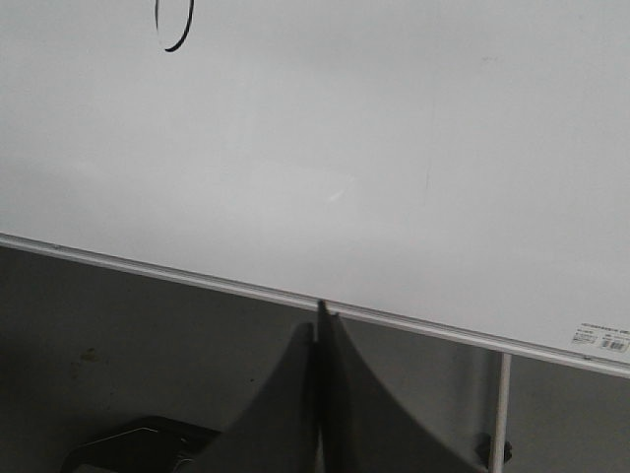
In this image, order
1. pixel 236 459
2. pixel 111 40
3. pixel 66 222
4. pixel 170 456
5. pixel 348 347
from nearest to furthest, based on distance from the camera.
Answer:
pixel 236 459, pixel 348 347, pixel 111 40, pixel 66 222, pixel 170 456

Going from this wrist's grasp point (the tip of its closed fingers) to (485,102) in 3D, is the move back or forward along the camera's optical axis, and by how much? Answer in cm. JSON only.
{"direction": "forward", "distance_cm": 20.9}

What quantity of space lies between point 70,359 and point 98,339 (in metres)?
0.07

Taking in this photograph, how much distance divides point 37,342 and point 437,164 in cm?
109.1

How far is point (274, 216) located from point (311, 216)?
3.4cm

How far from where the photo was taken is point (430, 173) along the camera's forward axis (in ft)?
1.19

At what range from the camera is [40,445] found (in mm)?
1043

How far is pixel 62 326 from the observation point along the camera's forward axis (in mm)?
1126

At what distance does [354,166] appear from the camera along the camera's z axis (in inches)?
14.71

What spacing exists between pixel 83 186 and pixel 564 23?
402 millimetres

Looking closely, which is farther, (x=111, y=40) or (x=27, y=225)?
(x=27, y=225)

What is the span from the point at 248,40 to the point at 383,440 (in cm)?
31.5

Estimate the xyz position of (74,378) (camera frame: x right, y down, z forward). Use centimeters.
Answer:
(-52.9, 34.1, 108.8)

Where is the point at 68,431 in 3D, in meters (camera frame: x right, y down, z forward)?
(-0.524, 0.442, 1.052)

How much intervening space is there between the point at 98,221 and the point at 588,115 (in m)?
0.42

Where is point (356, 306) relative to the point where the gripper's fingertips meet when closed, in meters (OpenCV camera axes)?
(0.040, 0.046, 0.345)

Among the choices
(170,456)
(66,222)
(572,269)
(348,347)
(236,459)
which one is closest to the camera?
(236,459)

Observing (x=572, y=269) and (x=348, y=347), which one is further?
(x=572, y=269)

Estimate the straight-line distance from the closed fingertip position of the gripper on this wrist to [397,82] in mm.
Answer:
255

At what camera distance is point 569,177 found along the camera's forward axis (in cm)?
34.3

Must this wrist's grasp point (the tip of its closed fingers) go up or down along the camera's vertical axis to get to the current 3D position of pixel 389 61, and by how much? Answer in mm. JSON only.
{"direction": "up", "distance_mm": 140}

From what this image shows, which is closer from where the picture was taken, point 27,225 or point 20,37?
point 20,37

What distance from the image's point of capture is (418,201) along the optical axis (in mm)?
380

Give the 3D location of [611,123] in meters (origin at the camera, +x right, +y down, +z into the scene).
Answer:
(0.193, -0.065, 0.316)

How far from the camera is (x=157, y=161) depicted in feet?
1.35

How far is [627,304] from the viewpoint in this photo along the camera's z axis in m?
0.39

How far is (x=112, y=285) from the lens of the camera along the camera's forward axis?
115.0 centimetres
